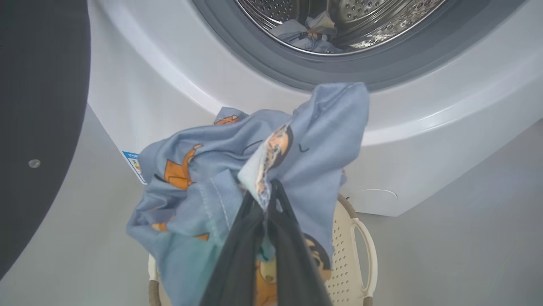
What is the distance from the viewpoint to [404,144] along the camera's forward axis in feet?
0.94

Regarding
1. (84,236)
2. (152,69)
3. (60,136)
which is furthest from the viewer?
(84,236)

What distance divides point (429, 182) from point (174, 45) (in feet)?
1.43

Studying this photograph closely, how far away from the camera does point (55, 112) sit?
15.1 centimetres

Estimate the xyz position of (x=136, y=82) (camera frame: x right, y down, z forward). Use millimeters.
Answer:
(-164, -80, 250)

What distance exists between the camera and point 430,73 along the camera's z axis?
227 mm

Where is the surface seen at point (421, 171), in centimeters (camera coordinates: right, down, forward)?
(24.2, 3.7, 33.0)

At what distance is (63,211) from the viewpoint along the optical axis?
40.0 centimetres

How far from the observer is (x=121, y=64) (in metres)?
0.23

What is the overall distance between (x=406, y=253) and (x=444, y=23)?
417mm

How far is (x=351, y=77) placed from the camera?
24.1 centimetres

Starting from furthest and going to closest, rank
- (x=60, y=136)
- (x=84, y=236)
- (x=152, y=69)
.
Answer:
1. (x=84, y=236)
2. (x=152, y=69)
3. (x=60, y=136)

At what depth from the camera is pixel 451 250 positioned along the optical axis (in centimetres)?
42.9

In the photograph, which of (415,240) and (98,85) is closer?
(98,85)

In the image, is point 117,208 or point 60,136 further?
point 117,208

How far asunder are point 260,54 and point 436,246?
1.718 ft

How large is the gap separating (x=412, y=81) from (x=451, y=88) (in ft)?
0.15

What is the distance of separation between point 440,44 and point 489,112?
113 millimetres

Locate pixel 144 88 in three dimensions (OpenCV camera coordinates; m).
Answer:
(-0.159, -0.074, 0.256)

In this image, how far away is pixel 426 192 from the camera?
377 mm

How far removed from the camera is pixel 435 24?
219mm

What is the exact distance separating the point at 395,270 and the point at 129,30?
560 millimetres

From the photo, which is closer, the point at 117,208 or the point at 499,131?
the point at 499,131
